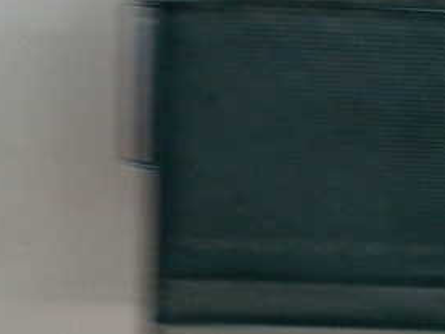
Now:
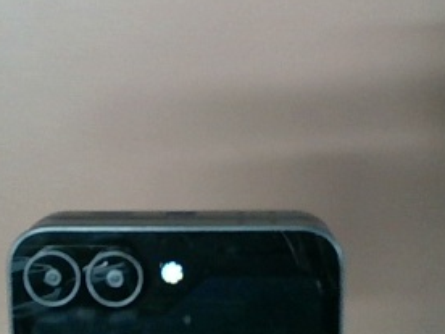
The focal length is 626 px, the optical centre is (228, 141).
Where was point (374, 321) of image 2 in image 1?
[25, 264]
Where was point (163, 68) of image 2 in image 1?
out of view
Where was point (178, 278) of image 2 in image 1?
out of view
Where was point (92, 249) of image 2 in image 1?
out of view
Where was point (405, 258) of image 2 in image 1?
[45, 217]
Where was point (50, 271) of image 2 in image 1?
out of view
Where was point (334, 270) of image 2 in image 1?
moved
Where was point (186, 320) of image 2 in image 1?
out of view
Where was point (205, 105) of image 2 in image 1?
out of view
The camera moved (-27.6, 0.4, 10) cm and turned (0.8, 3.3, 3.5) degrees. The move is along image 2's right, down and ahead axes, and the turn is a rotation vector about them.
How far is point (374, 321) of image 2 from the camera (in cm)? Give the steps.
Same point in image 1: (25, 264)
Lens distortion: small
With the camera's turn undone = (25, 264) rotated by (-0.8, -3.3, -3.5) degrees = (-8, 289)
Shift in x = -8 - 374 = -382 px
Pixels from centre = -8 - 228 = -236 px
Depth = (focal length * move right - pixels from centre * move ahead) / shift = (626 * (-27.6) - (-236) * 10) / (-382) = (-17277.6 - (-2360)) / (-382) = -14917.6 / (-382) = 39.1 cm
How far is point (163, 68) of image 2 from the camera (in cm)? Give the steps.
Same point in image 1: out of view, so can't triangulate
Estimated depth: about 34.4 cm
